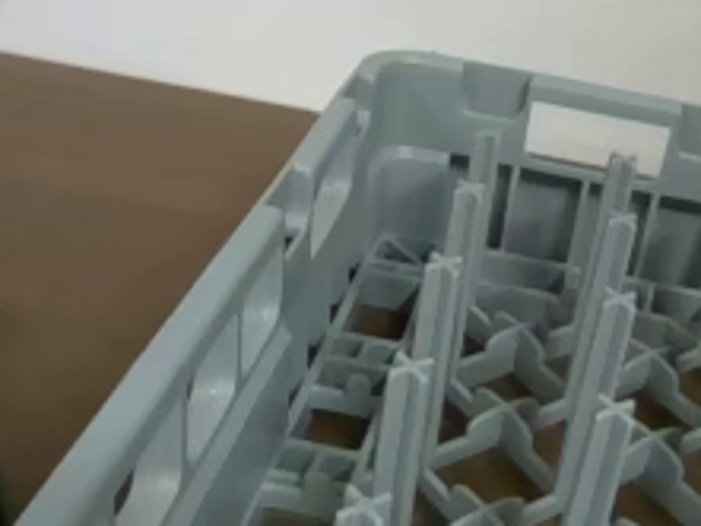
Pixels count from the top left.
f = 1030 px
Tell me the distance from the camera to the spot at 242,36. Answer in a sentence.
The spot at 242,36 sits about 62.8cm away.
Find the distance between the spot at 356,340 and the camera. Answer in a sentence.
I'd estimate 40.0cm.
Tell me whether the spot at 309,172 is closer to the camera than the spot at 379,274. Return a boolean.
true
Say which is nearer to the lens: the spot at 163,381 or the spot at 426,163. Answer in a sentence.
That's the spot at 163,381.
How far is the spot at 467,321 from me, looking through this camera? Tell me briefly.
43.6cm, roughly.
